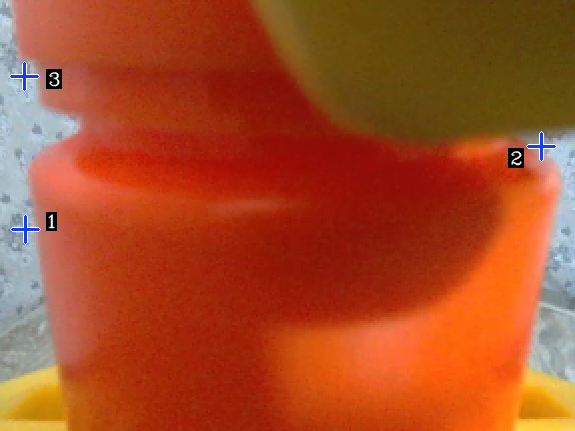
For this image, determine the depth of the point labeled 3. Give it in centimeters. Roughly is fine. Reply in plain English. The camera is 47 centimetres from the point labeled 3.
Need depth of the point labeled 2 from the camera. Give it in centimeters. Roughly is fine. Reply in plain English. That's 57 centimetres.
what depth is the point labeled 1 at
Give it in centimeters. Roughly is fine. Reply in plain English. 52 centimetres or so.
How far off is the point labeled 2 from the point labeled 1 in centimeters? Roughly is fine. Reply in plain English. About 67 centimetres apart.
